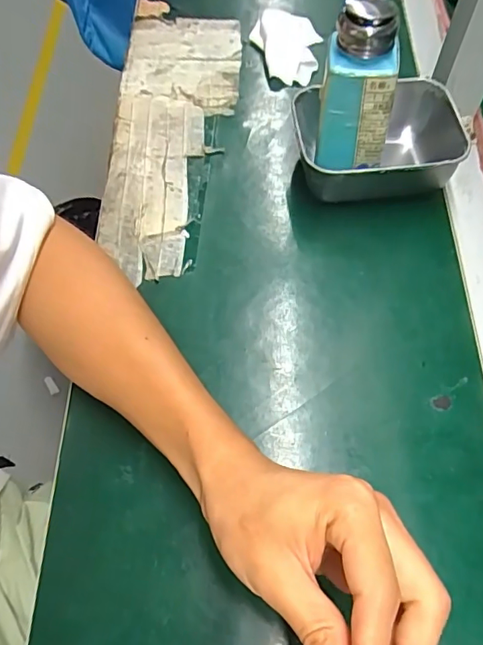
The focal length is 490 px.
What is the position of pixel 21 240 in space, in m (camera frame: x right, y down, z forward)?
(-0.132, -0.046, 0.312)

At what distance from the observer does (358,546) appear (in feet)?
0.604

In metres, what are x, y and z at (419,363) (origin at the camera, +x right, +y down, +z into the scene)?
(0.132, 0.032, 0.359)

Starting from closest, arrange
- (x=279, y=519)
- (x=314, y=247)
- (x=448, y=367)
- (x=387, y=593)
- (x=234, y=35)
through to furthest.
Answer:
(x=387, y=593)
(x=279, y=519)
(x=448, y=367)
(x=314, y=247)
(x=234, y=35)

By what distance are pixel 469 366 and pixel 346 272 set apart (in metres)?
0.120

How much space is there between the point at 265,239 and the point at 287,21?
0.290m

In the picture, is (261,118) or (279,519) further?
(261,118)

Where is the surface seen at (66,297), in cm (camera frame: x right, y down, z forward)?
(-10.6, -1.3, 31.0)

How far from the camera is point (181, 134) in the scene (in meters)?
0.500

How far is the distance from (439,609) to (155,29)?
24.22 inches

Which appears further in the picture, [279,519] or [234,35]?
[234,35]

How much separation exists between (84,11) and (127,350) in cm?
90.3

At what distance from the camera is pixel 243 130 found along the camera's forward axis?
50.4 centimetres

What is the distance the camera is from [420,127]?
47.6cm

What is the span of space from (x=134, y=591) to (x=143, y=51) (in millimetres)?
526

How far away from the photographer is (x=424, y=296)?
1.277ft

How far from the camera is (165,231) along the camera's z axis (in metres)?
0.428

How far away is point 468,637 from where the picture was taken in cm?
25.6

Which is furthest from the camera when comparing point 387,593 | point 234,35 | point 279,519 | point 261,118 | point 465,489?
point 234,35

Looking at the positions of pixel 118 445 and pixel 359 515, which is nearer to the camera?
pixel 359 515

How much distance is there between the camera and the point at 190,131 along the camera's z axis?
0.503m

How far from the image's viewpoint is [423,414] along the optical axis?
1.101 ft

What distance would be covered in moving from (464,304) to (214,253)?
205 millimetres
